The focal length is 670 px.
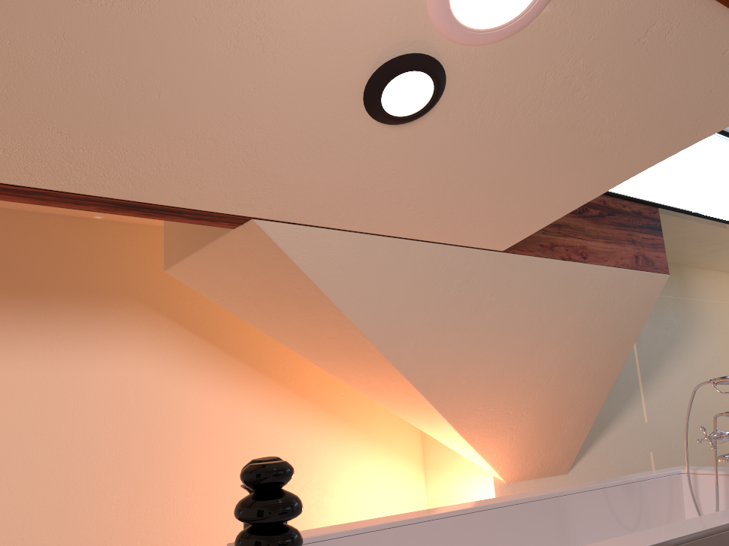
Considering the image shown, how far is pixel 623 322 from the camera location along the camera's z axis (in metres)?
3.30

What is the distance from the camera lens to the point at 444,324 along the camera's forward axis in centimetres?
266

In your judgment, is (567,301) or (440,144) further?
(567,301)

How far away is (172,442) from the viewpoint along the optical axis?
3.06 meters

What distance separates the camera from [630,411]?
4196 millimetres

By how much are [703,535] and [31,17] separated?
183 cm

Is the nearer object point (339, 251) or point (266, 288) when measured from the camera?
point (339, 251)

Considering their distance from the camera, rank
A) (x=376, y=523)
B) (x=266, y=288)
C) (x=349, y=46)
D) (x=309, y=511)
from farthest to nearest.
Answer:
1. (x=309, y=511)
2. (x=266, y=288)
3. (x=376, y=523)
4. (x=349, y=46)

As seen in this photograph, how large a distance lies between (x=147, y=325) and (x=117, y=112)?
5.51ft

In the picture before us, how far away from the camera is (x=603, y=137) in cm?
231

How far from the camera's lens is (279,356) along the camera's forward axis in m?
3.47

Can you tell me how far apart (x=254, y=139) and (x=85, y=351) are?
1616 mm

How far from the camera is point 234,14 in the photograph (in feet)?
5.05

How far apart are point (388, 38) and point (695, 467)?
2.20m

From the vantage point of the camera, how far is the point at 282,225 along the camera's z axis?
209 centimetres

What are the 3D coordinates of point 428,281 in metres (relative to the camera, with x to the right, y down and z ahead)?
(0.24, 0.03, 2.50)

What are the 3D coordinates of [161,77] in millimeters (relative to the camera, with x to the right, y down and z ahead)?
(-476, -459, 1591)

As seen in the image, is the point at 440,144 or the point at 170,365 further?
the point at 170,365

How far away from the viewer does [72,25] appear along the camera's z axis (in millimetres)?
1434

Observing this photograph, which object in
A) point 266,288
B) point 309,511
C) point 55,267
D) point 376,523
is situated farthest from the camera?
point 309,511

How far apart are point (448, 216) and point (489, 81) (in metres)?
0.55

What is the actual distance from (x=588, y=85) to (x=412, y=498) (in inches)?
100

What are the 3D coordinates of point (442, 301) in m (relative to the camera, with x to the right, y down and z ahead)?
(0.30, 0.11, 2.59)
